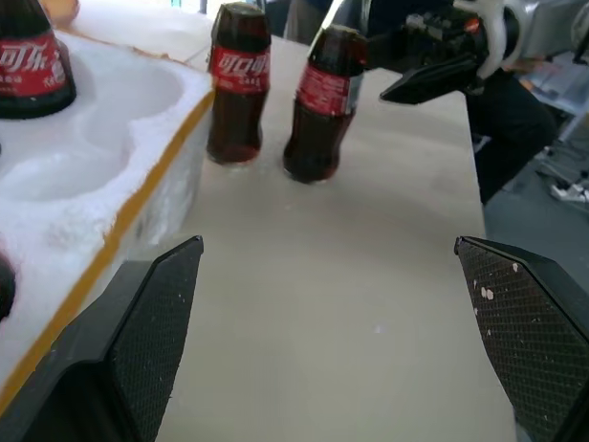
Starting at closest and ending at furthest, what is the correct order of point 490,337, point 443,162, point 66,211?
1. point 490,337
2. point 66,211
3. point 443,162

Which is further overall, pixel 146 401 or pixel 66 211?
pixel 66 211

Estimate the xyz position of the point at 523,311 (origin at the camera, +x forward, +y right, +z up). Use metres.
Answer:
(0.074, 0.045, -0.018)

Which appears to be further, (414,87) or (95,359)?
(414,87)

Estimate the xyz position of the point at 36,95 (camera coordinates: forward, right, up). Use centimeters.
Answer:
(22.5, -15.5, 7.6)

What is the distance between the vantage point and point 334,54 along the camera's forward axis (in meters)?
0.290

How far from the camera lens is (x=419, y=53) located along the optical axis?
34.2 centimetres

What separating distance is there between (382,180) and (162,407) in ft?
1.150

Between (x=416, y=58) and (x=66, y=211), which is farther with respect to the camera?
(x=416, y=58)

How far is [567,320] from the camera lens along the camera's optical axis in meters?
0.062

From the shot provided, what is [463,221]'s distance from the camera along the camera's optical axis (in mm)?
371

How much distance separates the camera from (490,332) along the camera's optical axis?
86 mm

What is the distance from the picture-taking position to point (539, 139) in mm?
1100

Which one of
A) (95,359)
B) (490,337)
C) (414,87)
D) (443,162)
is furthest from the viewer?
(443,162)

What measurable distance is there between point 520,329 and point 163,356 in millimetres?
72

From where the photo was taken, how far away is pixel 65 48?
0.826ft

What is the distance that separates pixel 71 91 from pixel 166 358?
23.3 centimetres

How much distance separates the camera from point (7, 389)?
11.0cm

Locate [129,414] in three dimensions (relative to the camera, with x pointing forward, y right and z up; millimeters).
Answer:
(62, -27, -32)

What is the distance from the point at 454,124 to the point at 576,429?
52.5cm

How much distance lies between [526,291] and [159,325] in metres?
0.072

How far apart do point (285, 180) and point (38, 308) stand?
0.262 m

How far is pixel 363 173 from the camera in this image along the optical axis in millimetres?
396
